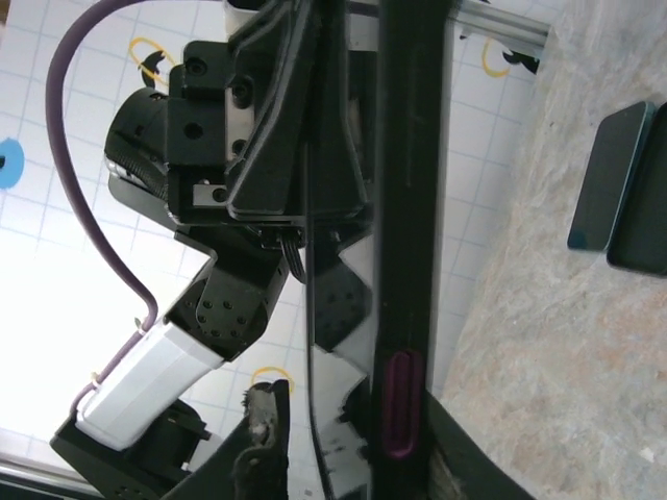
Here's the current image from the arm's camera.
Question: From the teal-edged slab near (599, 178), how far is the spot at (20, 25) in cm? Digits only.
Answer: 96.2

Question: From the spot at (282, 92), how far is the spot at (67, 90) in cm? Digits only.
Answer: 84.3

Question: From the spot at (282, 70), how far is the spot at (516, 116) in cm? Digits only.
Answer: 77.0

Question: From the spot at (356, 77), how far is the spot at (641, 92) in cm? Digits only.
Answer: 43.6

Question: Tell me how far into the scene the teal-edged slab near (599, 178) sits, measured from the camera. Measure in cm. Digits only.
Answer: 41.0

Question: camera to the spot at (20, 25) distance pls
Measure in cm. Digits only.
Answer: 73.3

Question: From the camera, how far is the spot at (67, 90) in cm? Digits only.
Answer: 74.3

